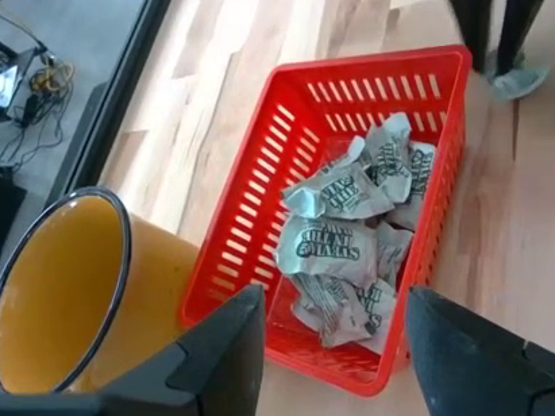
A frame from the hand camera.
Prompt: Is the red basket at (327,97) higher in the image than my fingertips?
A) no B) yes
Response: B

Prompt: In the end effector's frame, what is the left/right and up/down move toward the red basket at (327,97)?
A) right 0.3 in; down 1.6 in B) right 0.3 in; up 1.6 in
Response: B

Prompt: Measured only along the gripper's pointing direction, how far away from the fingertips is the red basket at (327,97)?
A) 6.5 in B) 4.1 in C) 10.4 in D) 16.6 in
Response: A

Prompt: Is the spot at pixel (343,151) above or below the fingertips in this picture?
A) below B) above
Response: B

